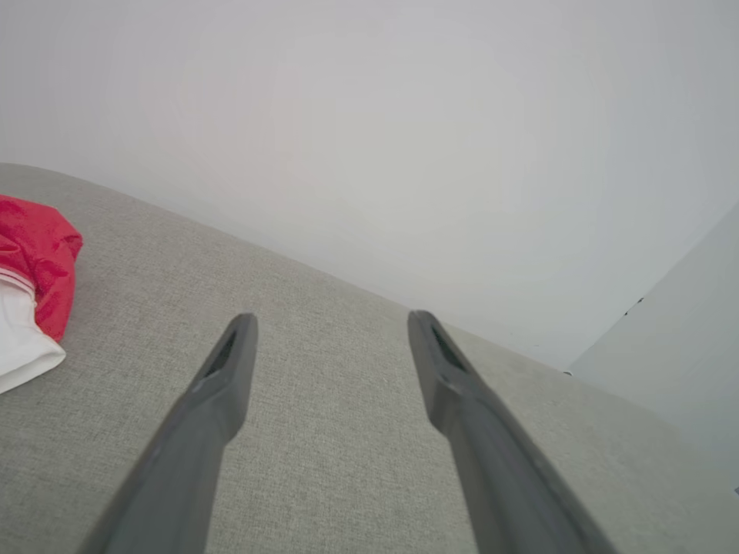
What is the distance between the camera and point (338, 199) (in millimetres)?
584

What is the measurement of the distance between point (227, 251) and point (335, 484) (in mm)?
255

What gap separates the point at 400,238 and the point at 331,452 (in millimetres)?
429

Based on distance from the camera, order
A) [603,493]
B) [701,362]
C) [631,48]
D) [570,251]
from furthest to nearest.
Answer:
[701,362], [570,251], [631,48], [603,493]

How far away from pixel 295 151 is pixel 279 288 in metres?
0.253

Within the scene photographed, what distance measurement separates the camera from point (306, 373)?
0.296 meters

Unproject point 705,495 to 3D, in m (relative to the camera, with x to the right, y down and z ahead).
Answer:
(0.341, 0.223, 0.397)

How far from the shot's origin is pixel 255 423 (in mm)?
243

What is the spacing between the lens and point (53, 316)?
214mm

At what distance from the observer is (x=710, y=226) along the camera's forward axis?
0.705 metres

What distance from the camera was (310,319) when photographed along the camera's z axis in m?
0.352

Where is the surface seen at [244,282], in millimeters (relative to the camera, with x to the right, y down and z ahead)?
(-121, 6, 356)

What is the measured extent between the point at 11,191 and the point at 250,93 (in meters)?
0.298

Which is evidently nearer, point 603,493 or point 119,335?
point 119,335

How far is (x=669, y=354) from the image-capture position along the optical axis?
0.843 meters

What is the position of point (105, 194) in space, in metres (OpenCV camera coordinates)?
(-0.291, -0.091, 0.385)

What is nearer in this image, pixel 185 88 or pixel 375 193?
pixel 185 88

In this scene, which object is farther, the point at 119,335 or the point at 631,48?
the point at 631,48

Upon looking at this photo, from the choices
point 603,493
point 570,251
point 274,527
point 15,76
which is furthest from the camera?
point 570,251

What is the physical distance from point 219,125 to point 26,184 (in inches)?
9.46

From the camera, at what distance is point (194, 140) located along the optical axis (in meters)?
0.505

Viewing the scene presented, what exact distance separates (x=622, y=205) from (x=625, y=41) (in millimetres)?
254

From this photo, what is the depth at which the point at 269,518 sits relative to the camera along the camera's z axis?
206mm
